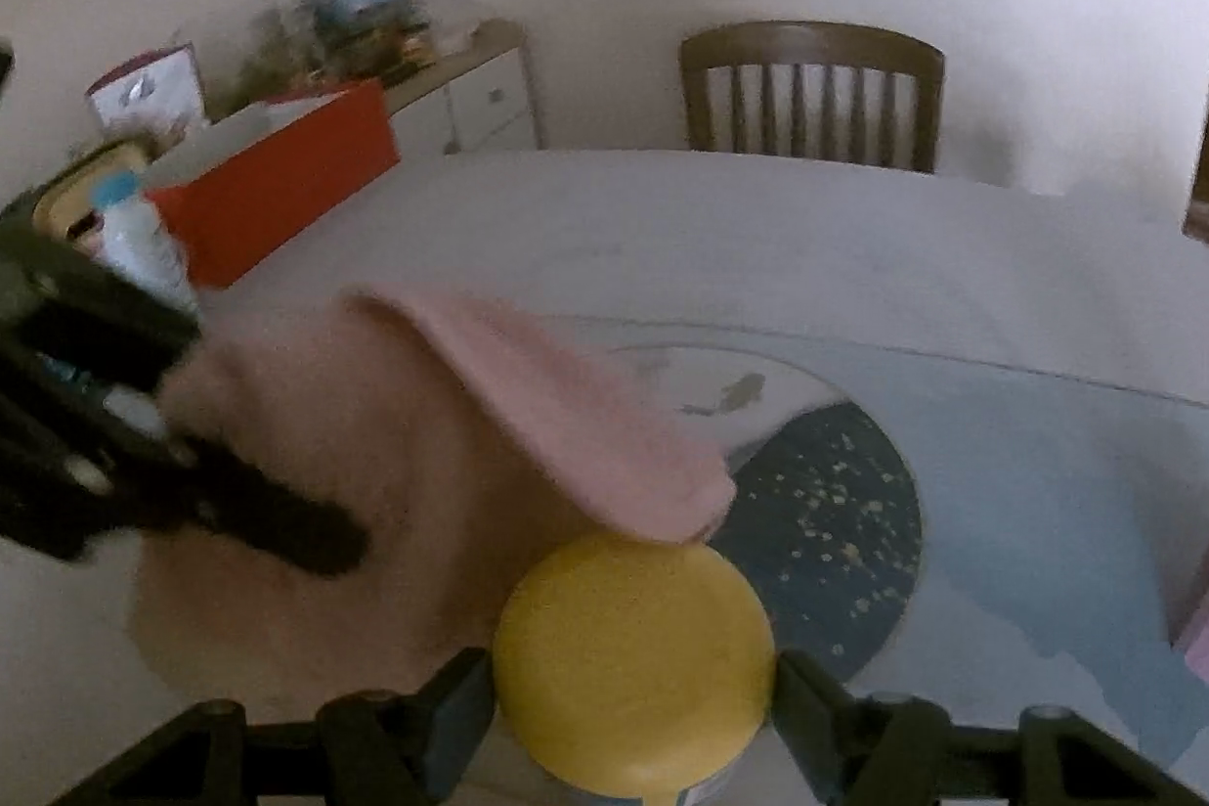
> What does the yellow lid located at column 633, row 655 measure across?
The yellow lid located at column 633, row 655: about 53 mm.
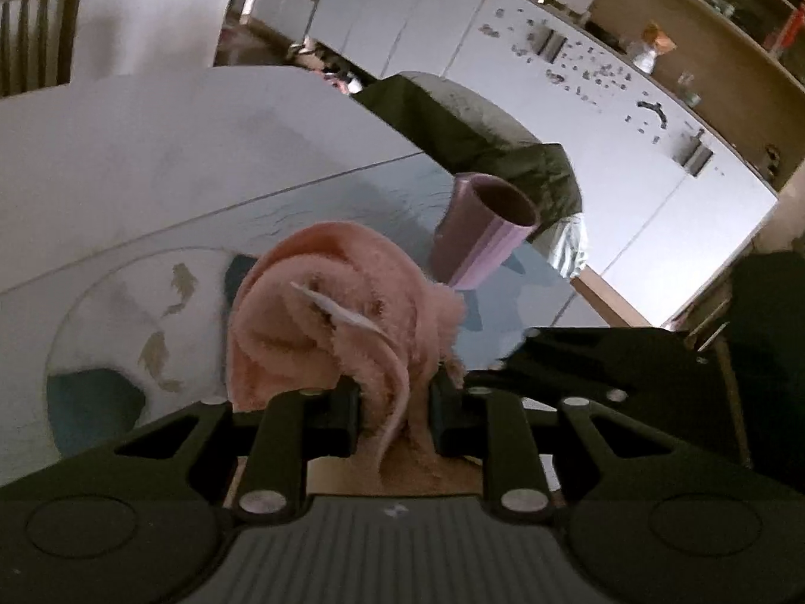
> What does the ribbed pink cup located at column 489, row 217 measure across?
The ribbed pink cup located at column 489, row 217: about 79 mm.
